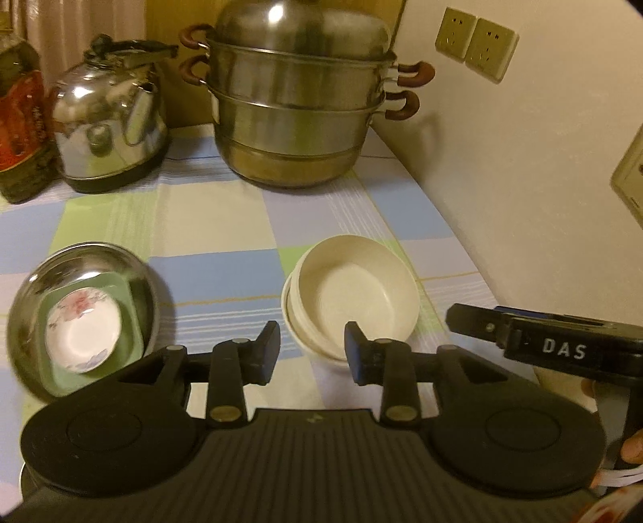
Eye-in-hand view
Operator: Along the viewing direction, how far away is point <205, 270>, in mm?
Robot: 347
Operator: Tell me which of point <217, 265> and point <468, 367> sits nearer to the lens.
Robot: point <468, 367>
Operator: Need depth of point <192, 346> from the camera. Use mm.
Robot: 284
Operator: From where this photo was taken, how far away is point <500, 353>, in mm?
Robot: 329
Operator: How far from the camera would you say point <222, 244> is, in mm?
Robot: 377
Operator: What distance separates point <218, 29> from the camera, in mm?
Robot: 302
